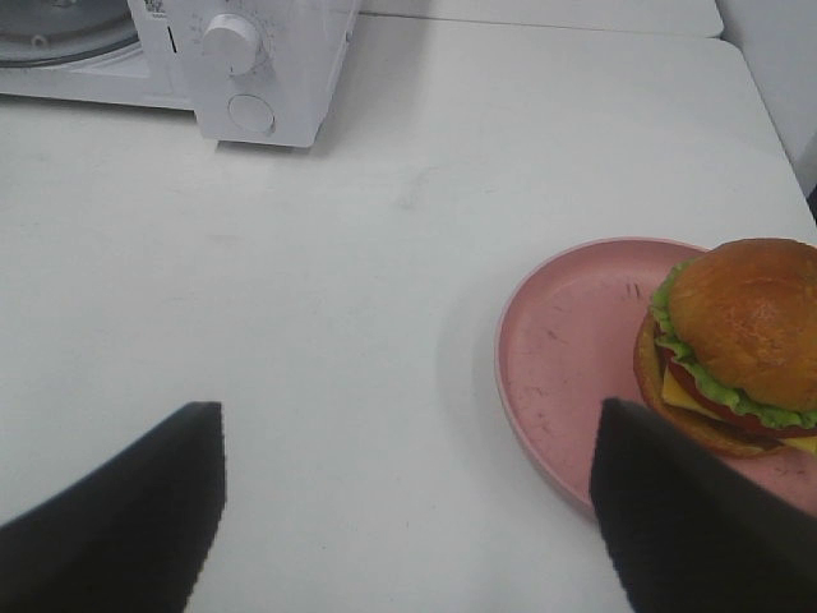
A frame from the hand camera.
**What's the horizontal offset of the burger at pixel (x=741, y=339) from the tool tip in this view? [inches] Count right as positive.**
+6.3

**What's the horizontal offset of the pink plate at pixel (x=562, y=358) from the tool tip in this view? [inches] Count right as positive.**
+4.1

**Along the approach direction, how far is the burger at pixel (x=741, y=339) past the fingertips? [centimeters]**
16.7

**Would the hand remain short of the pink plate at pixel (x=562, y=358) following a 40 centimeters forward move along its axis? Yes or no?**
no

